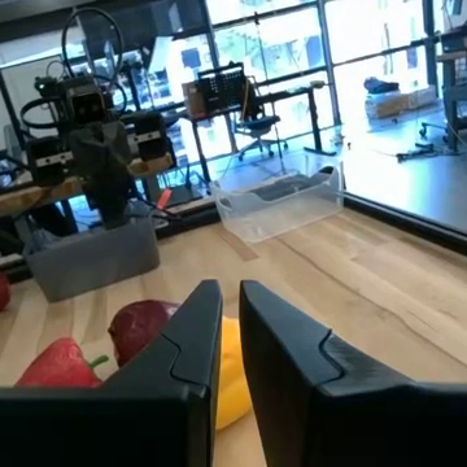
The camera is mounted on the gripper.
Input: How far laterally do the gripper fingers have to travel to be aligned with the red pepper @ (60, 369)?
Options: 12.3 cm to the right | 12.3 cm to the left
Output: 12.3 cm to the left
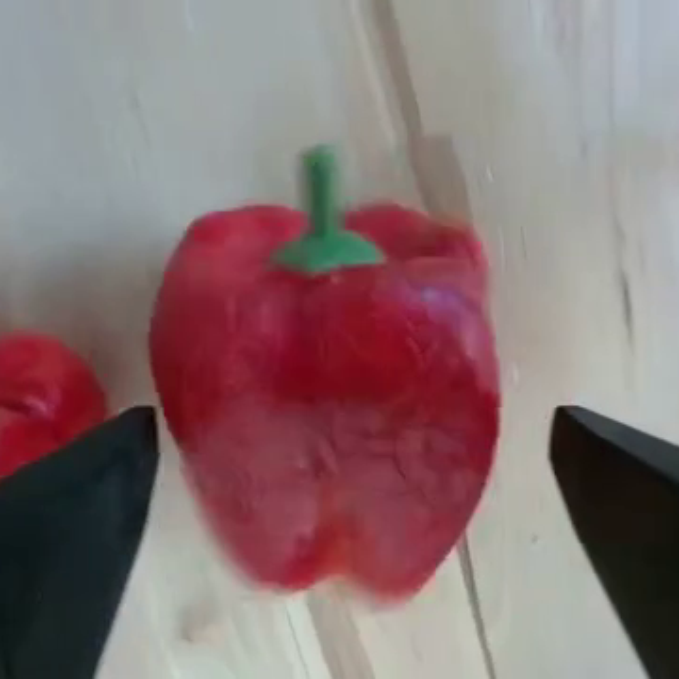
Input: How far laterally do the gripper fingers have to travel to be aligned with the red pepper @ (325, 342), in centimeters?
Output: 0.8 cm to the left.
